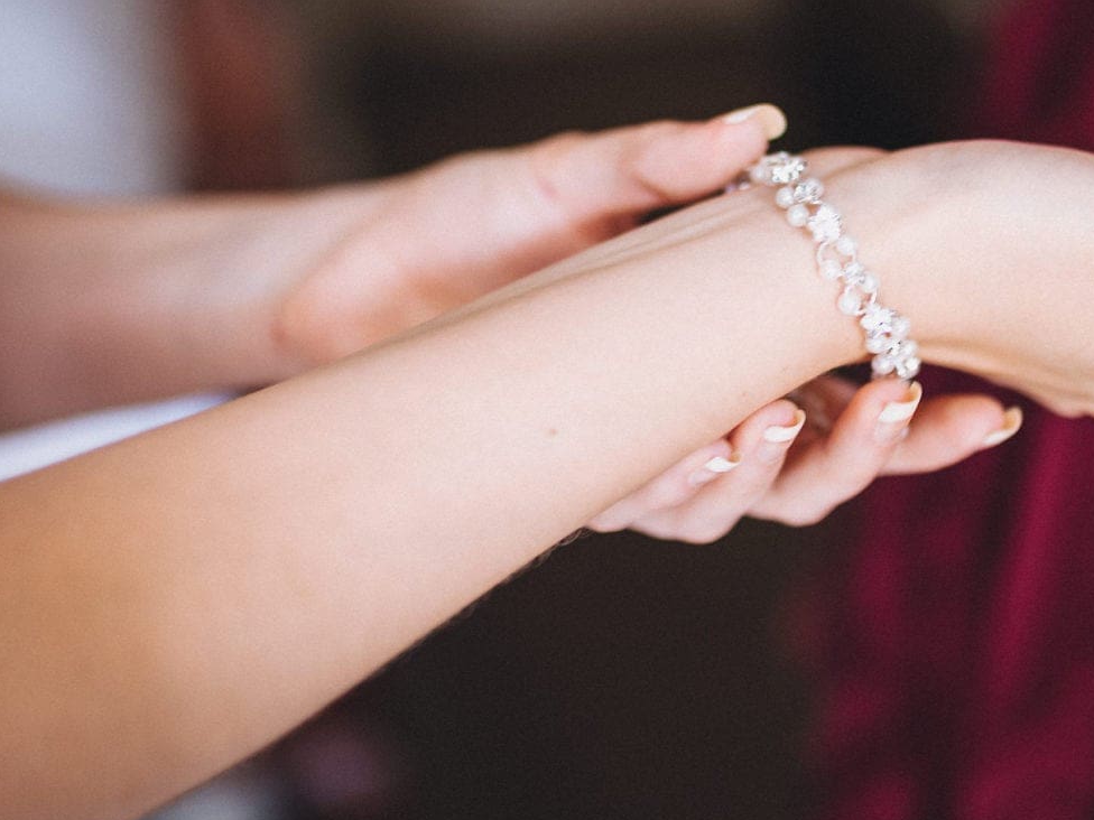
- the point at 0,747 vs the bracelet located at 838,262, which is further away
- It's the bracelet located at 838,262.
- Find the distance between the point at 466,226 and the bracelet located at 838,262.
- Close to 119 mm.
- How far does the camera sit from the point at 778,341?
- The depth is 352 mm.
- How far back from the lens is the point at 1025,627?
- About 469 mm.
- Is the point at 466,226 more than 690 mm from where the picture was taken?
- no
